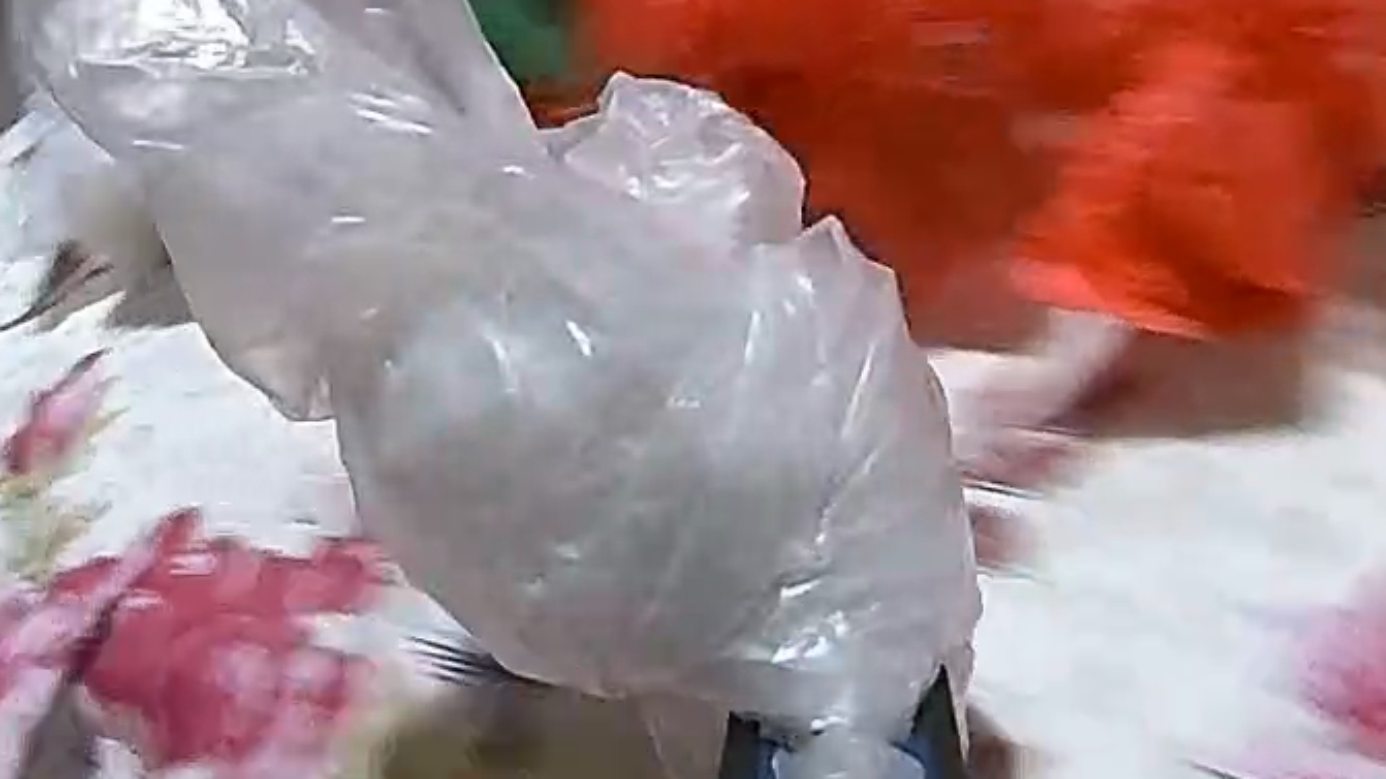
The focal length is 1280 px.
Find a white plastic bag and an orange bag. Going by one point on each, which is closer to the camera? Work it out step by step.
White plastic bag: pixel (643, 424), depth ≈ 10.3 cm
Orange bag: pixel (1149, 98), depth ≈ 16.8 cm
Comparison: 10.3 < 16.8
Closer to the camera: white plastic bag
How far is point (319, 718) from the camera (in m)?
0.168
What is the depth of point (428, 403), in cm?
10.0
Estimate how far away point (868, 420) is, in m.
0.111
